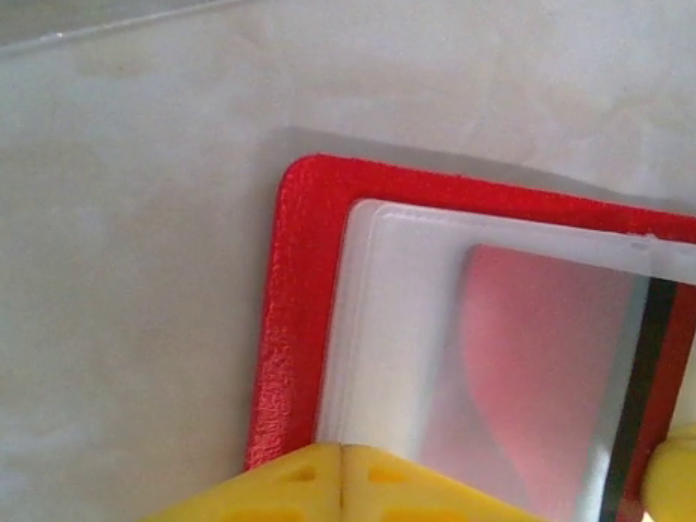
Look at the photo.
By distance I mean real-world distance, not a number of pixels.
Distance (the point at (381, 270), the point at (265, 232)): 2.0 cm.
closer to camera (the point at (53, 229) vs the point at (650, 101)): The point at (53, 229).
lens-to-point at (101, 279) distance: 8.4 cm.
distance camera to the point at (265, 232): 9.3 cm.
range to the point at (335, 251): 9.3 cm.
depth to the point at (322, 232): 9.2 cm.
